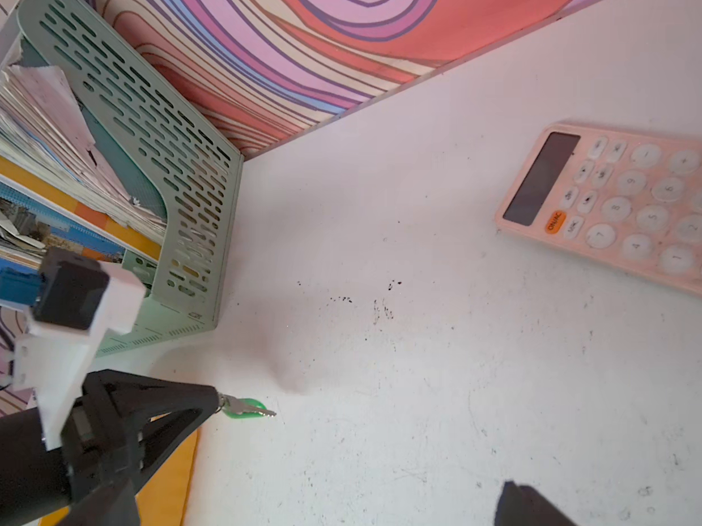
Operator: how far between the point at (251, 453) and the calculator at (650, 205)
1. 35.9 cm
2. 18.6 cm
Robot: 1.
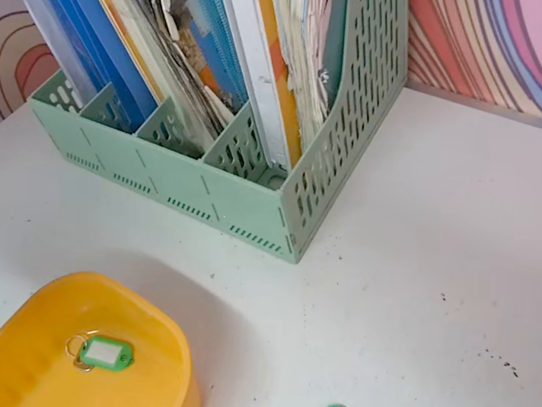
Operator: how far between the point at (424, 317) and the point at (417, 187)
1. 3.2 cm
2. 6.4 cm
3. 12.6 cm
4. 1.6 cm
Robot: 3.
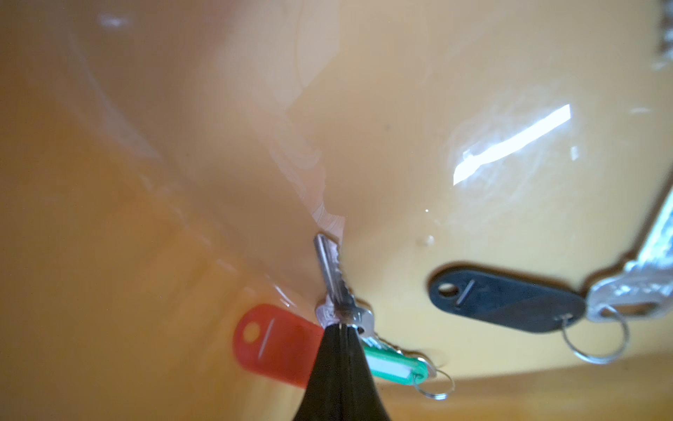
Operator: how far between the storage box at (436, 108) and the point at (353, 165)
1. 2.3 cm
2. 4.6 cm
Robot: 1.
